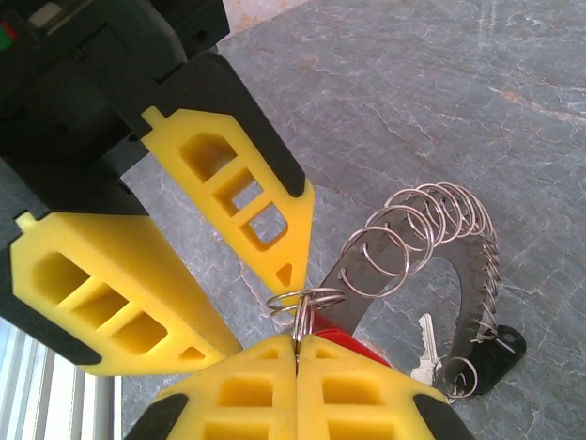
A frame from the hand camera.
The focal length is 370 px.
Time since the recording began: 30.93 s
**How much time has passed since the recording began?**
30.93 s have passed since the recording began.

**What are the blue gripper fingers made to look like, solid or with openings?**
The gripper fingers are yellow, not blue, and they have openings in them.

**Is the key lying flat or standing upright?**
Lying flat

**Check whether the distance from the camera to the silver key located at (x=427, y=342) is below 18 inches. Answer yes or no.**
yes

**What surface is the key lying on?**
A grey stone-like surface

